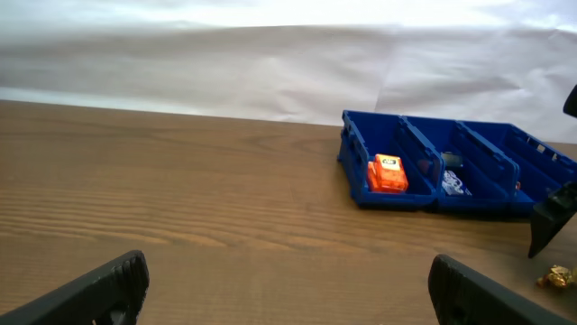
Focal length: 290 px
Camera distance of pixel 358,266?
About 31.2 centimeters.

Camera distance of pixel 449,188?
About 41.1 centimeters.

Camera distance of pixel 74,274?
About 27.3 centimeters.

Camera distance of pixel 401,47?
About 54.0 centimeters.

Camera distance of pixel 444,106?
About 60.1 centimeters.

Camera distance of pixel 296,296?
About 27.5 centimeters.

